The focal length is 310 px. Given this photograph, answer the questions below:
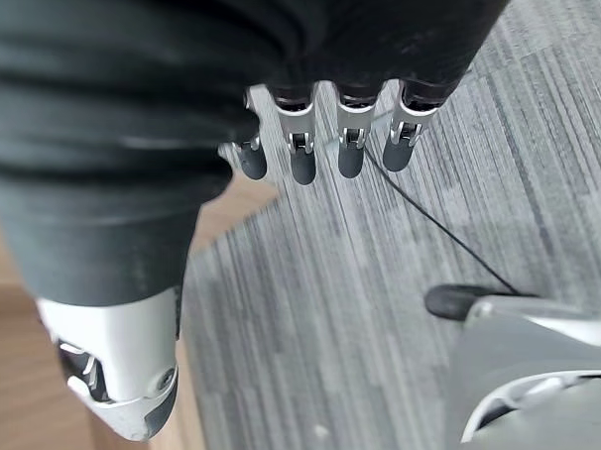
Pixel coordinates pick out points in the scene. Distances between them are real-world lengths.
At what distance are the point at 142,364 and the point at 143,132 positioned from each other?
0.053 meters

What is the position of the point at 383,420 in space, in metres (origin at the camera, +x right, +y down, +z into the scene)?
(0.168, 0.398, 0.614)

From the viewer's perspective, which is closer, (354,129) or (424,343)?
(354,129)

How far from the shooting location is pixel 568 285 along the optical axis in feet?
1.792

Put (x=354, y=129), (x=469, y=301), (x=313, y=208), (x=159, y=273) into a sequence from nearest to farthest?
1. (x=159, y=273)
2. (x=354, y=129)
3. (x=469, y=301)
4. (x=313, y=208)

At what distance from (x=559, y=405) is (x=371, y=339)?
468 millimetres

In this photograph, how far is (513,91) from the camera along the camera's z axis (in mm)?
612

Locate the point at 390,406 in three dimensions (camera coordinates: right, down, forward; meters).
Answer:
(0.181, 0.368, 0.612)

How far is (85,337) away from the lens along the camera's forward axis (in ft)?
0.206

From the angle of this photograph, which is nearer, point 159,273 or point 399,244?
point 159,273

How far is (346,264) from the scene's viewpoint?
0.679 meters

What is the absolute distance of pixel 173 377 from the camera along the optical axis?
0.273 ft

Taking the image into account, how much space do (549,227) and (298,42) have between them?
0.672 meters

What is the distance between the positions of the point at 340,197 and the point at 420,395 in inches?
17.07

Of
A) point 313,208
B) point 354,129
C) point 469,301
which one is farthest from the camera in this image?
point 313,208

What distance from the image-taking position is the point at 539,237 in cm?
57.0

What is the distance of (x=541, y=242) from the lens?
0.568 m

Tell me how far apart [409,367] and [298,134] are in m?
0.607

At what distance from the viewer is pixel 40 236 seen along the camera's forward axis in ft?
0.168

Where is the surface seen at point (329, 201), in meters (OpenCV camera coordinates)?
(0.066, -0.052, 0.709)

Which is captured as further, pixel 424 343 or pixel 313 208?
pixel 313 208

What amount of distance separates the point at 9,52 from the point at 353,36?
5.8 centimetres

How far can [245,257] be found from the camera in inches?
30.50
